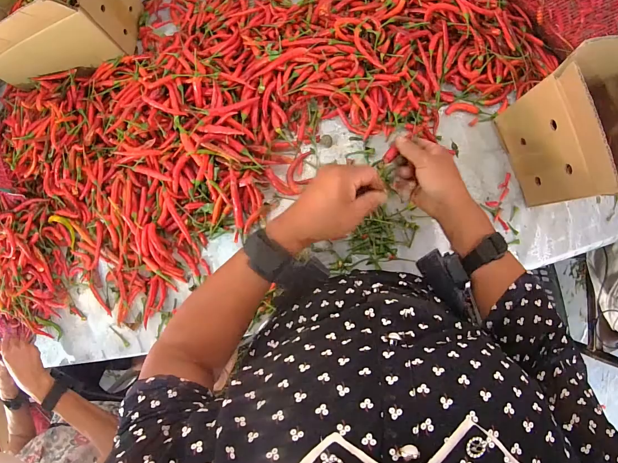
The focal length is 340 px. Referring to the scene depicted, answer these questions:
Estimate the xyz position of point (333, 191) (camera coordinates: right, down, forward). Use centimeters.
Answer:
(2.4, -4.1, 34.5)

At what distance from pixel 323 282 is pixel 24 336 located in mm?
578

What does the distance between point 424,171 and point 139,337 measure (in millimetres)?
469

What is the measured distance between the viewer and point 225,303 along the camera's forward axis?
1.079 ft

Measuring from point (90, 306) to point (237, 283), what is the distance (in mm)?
335

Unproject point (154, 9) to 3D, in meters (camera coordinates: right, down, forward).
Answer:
(-0.272, -0.421, 0.489)

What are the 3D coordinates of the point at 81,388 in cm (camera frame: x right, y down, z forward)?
(-42.2, 28.3, 48.2)

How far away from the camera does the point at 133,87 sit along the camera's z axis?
452 millimetres

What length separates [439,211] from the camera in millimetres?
371

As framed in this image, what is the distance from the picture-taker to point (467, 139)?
487mm

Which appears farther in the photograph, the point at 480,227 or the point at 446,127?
the point at 446,127

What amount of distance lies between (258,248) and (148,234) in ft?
0.659

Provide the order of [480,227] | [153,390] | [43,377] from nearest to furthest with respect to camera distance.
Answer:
[153,390] < [480,227] < [43,377]

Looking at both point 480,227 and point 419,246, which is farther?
point 419,246

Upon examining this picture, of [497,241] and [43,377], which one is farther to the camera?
[43,377]

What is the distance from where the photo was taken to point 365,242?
1.533 ft

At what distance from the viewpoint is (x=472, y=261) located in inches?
13.31

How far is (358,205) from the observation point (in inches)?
14.10

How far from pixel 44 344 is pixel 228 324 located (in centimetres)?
45.2

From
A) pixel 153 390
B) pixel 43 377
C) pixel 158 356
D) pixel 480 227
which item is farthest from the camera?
pixel 43 377

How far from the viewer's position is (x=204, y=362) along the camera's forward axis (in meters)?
0.322

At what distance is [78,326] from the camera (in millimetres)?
478

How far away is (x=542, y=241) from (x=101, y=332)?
0.747 meters
